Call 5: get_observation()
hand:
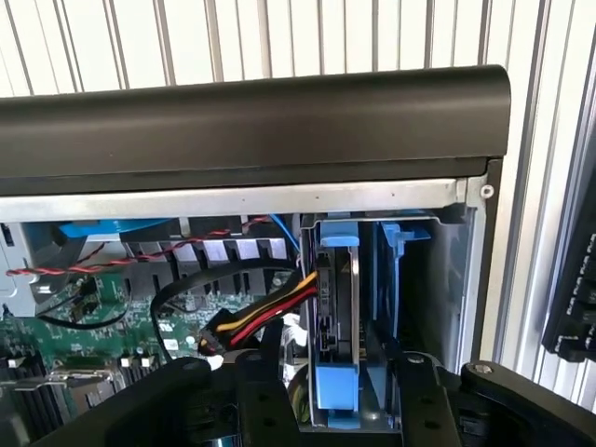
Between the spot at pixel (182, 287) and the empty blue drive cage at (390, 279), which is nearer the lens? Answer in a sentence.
Between the empty blue drive cage at (390, 279) and the spot at pixel (182, 287), the lens is nearest to the empty blue drive cage at (390, 279).
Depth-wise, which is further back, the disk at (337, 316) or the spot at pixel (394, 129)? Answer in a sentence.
In this photo, of the disk at (337, 316) and the spot at pixel (394, 129), the more distant one is the disk at (337, 316).
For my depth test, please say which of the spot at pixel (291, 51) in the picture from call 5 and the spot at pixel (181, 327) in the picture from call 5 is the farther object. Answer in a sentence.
From the camera's viewpoint, the farther of the spot at pixel (291, 51) in the picture from call 5 and the spot at pixel (181, 327) in the picture from call 5 is the spot at pixel (181, 327) in the picture from call 5.
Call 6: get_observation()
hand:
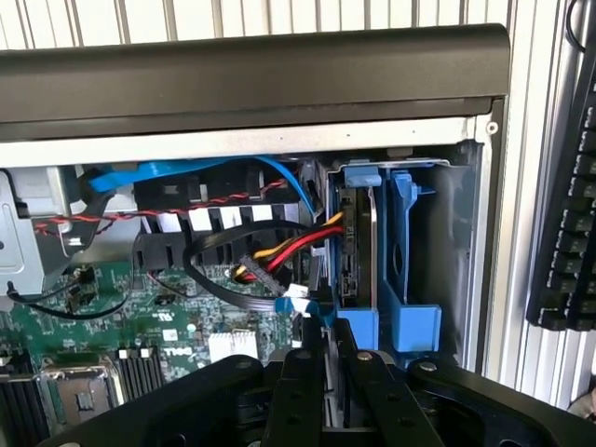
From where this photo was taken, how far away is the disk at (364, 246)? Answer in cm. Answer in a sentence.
From the look of it, the disk at (364, 246) is 19.0 centimeters from the camera.
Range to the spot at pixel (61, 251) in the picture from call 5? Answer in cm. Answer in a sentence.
The spot at pixel (61, 251) in the picture from call 5 lies at roughly 19.1 centimeters from the camera.
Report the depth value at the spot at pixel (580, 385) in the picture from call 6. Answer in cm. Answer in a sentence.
The distance between the lens and the spot at pixel (580, 385) in the picture from call 6 is 39.4 centimeters.
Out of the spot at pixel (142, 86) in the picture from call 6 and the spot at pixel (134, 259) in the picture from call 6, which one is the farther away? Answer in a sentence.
Ranking the spot at pixel (142, 86) in the picture from call 6 and the spot at pixel (134, 259) in the picture from call 6 by depth, the farther comes out as the spot at pixel (134, 259) in the picture from call 6.
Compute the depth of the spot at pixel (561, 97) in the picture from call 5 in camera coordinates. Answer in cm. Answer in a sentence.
Looking through the camera, the spot at pixel (561, 97) in the picture from call 5 is about 28.2 centimeters away.
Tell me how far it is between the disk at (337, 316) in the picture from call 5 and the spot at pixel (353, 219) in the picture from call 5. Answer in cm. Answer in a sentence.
The spot at pixel (353, 219) in the picture from call 5 lies at a distance from the disk at (337, 316) in the picture from call 5 of about 5.1 centimeters.
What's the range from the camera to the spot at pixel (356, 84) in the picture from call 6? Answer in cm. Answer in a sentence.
The spot at pixel (356, 84) in the picture from call 6 is at a depth of 15.1 centimeters.
